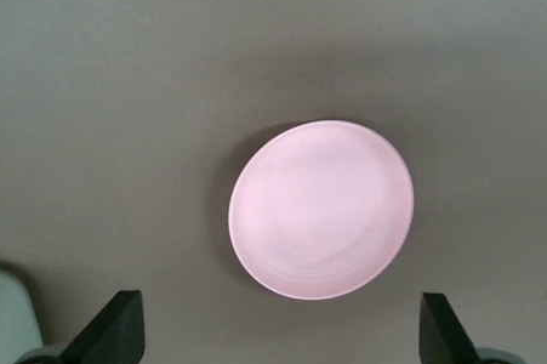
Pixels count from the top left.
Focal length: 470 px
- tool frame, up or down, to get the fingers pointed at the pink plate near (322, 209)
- down
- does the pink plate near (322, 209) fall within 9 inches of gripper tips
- no
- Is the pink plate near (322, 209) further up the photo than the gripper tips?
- yes
